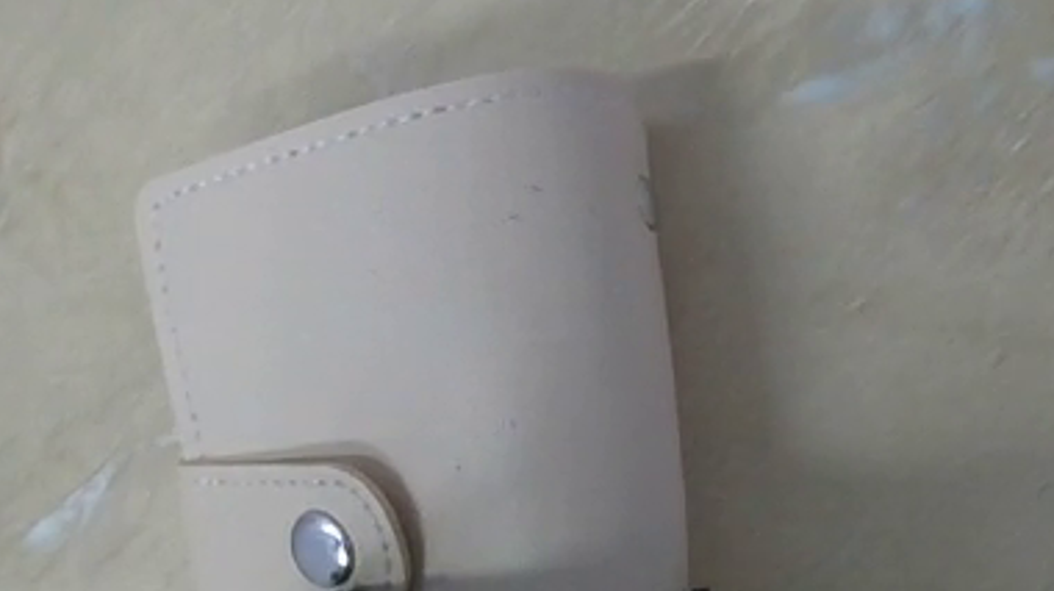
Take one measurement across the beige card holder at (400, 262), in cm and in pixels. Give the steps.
True size ≈ 6.6 cm
Edges: (195, 567), (683, 514)
Size in the image = √((683 − 195)² + (567 − 514)²) = 491 px
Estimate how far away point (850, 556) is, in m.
0.158
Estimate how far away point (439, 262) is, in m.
0.143
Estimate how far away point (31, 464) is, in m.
0.211
